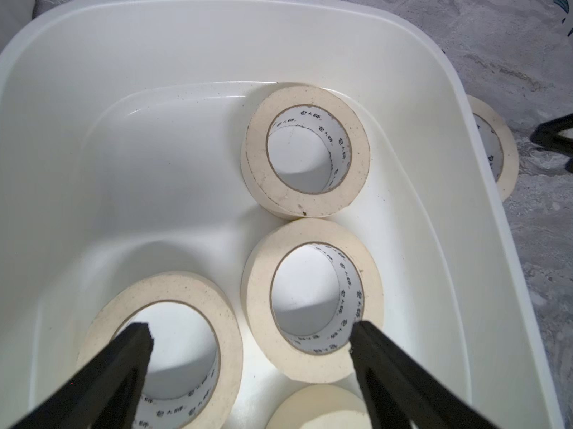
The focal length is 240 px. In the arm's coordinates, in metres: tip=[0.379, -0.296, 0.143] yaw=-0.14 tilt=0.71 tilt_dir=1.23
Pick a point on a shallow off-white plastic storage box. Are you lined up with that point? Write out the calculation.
Shallow off-white plastic storage box: at (109, 197)
Going straight down, the gripper lands at: (229, 296)
Gap right in the picture: about -0.107 m
Gap up in the picture: about 0.080 m
Picture right, in the arm's axes = (cos(yaw), sin(yaw)) = (cos(-0.14), sin(-0.14)) = (0.990, -0.140)
Picture up, in the arm's axes = (-sin(yaw), cos(yaw)) = (0.140, 0.990)
Move = gap right * picture right + gap up * picture up = -0.107 * (0.990, -0.140) + 0.080 * (0.140, 0.990) = (-0.095, 0.094) m
Goal = tip + move = (0.379, -0.296) + (-0.095, 0.094) = (0.284, -0.202) m
Distance to move = sqrt((-0.095)^2 + 0.094^2) = 0.134 m
Lined up (within 0.02 m)? 0.134 >= 0.02, so no
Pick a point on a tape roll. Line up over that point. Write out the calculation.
Tape roll: at (302, 106)
Going straight down, the gripper lands at: (229, 296)
Gap right in the picture: about 0.065 m
Gap up in the picture: about 0.159 m
Picture right, in the arm's axes = (cos(yaw), sin(yaw)) = (cos(-0.14), sin(-0.14)) = (0.990, -0.140)
Picture up, in the arm's axes = (-sin(yaw), cos(yaw)) = (0.140, 0.990)
Move = gap right * picture right + gap up * picture up = 0.065 * (0.990, -0.140) + 0.159 * (0.140, 0.990) = (0.087, 0.148) m
Goal = tip + move = (0.379, -0.296) + (0.087, 0.148) = (0.466, -0.148) m
Distance to move = sqrt(0.087^2 + 0.148^2) = 0.172 m
Lined up to begin with (within 0.02 m)? 0.172 >= 0.02, so no
